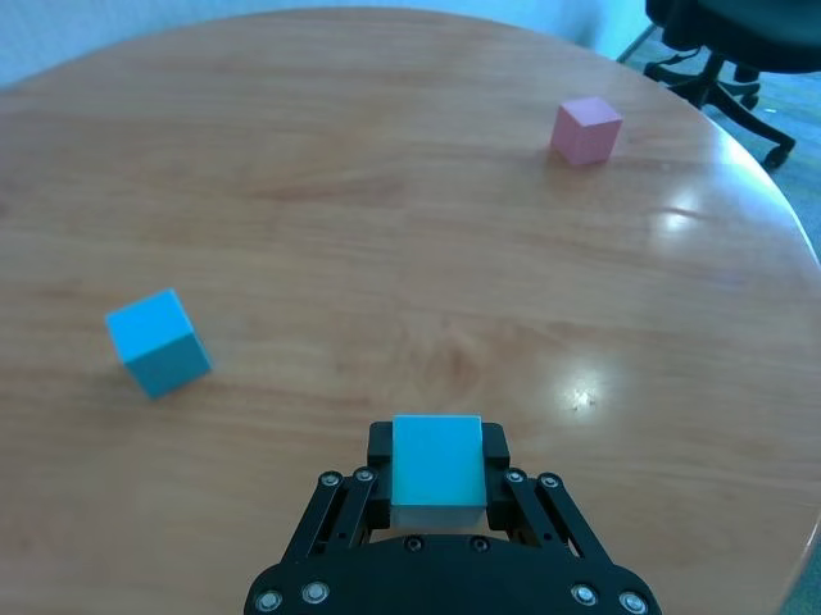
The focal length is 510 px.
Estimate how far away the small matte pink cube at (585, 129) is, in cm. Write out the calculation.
Real size ≈ 4.6 cm
Edges: (574, 164), (596, 97)
Apparent size = √((596 - 574)² + (164 - 97)²) = 71 px
Depth = focal length × real size / apparent size = 510 × 4.6 / 71 = 33.0 cm
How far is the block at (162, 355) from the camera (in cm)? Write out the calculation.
Real size ≈ 4.1 cm
Edges: (136, 303), (177, 385)
Apparent size = √((177 - 136)² + (385 - 303)²) = 92 px
Depth = focal length × real size / apparent size = 510 × 4.1 / 92 = 22.7 cm
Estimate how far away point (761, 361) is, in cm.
23.8
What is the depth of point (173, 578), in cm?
18.0
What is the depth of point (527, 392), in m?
0.23
